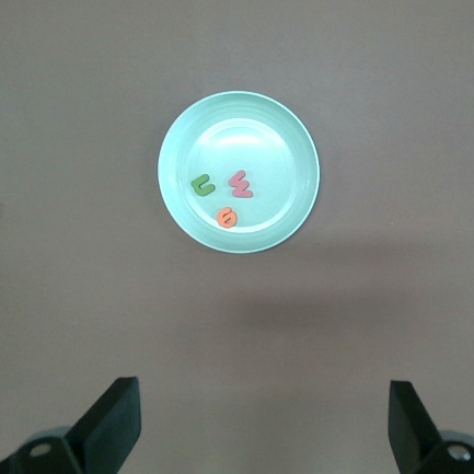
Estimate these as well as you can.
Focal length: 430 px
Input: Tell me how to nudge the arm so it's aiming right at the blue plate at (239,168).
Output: Left by 0.058 meters / up by 0.100 meters.
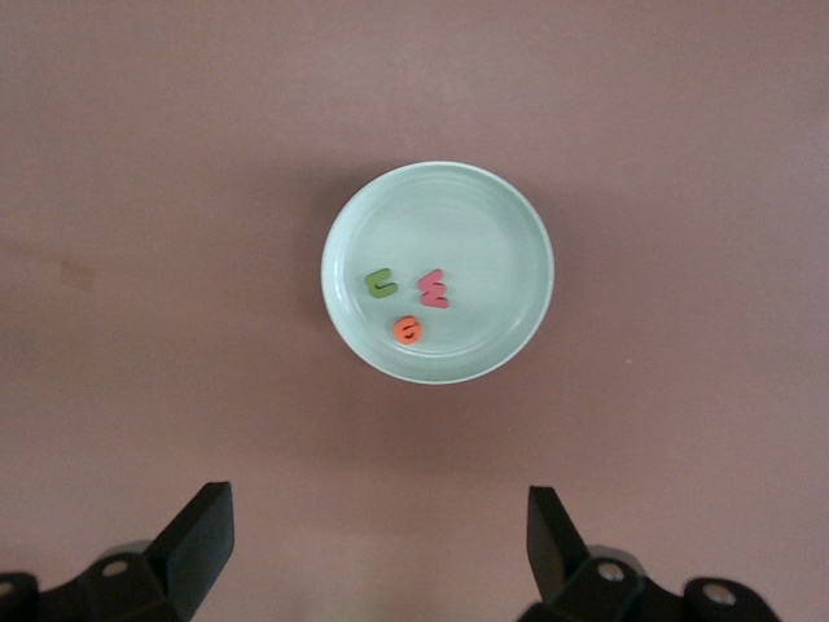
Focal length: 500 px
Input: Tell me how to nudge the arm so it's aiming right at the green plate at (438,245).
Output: Right by 0.032 meters / up by 0.086 meters.
